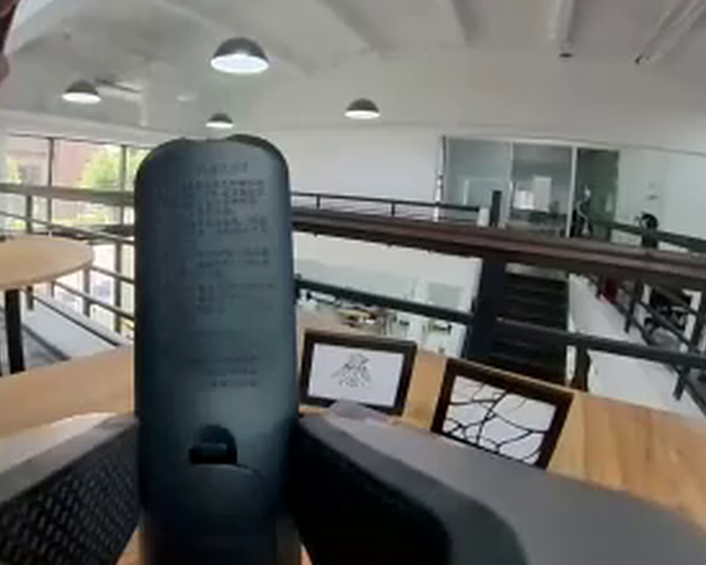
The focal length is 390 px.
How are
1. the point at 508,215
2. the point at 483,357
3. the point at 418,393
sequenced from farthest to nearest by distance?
the point at 508,215 > the point at 483,357 > the point at 418,393

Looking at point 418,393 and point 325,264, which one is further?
point 325,264

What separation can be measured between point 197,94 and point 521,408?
7.553 meters

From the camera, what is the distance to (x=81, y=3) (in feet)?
5.223

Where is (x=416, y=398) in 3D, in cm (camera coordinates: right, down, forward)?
(10.7, 18.9, 66.4)

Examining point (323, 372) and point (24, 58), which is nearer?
point (323, 372)

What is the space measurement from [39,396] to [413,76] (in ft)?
23.000

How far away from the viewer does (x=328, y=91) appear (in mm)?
6680

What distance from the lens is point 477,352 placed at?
1129mm

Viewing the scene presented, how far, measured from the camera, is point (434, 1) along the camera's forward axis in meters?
4.367

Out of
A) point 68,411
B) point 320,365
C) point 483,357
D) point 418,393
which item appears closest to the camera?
point 68,411

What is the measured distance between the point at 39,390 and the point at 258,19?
17.848 feet

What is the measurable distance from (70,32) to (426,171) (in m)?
6.085

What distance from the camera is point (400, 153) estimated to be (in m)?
6.807

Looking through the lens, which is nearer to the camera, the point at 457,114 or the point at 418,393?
the point at 418,393

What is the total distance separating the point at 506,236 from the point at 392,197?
6.128 m

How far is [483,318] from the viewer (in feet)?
3.596

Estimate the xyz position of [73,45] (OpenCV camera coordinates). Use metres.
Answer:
(-3.957, -3.555, 4.082)

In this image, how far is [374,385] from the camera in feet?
1.916

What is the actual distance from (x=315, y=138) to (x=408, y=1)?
10.567 feet

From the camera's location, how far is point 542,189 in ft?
22.977

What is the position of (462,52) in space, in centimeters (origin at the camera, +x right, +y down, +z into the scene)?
(198.2, -361.2, 594.3)

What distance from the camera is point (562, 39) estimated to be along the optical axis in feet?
16.499
